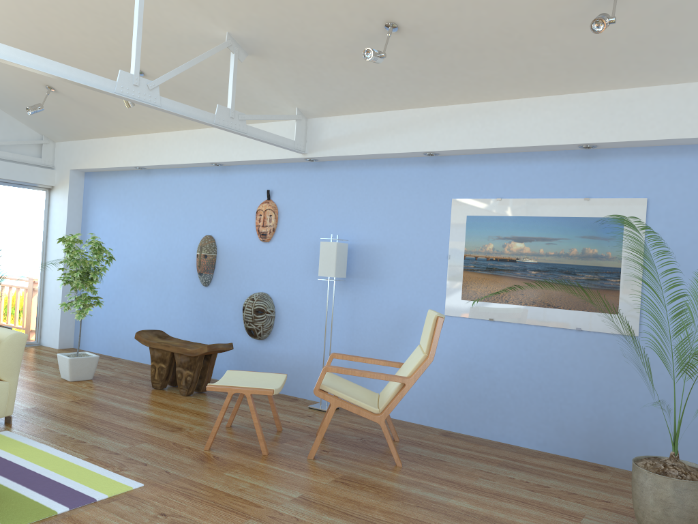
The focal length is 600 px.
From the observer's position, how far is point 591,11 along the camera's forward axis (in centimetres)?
349

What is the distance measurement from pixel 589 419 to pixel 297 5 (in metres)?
3.49

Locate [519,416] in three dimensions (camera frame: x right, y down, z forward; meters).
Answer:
(1.27, 1.15, 4.51)

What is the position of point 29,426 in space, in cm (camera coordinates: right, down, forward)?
(-223, 115, 423)

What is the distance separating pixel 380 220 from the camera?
5.22 m

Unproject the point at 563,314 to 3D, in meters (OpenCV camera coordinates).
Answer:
(1.55, 0.38, 4.36)

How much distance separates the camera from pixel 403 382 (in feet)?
12.7

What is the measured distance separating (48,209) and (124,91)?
447cm

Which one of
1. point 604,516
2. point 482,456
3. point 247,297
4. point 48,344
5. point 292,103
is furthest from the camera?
point 48,344

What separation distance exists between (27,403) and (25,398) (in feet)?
0.64

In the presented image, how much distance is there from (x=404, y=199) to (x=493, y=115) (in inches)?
40.4

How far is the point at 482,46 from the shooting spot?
13.1ft

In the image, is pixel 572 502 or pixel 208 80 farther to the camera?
pixel 208 80

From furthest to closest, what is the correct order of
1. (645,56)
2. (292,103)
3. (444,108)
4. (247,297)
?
(247,297) > (292,103) > (444,108) > (645,56)

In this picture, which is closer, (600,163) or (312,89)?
(600,163)

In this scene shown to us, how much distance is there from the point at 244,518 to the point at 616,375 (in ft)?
8.79

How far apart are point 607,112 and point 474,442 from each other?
2527 millimetres

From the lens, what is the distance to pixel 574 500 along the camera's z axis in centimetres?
348

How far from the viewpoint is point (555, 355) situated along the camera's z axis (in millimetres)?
4385

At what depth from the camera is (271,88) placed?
5124 millimetres

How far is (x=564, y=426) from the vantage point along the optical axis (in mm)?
4331

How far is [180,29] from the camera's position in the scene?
468cm

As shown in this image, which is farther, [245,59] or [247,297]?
[247,297]
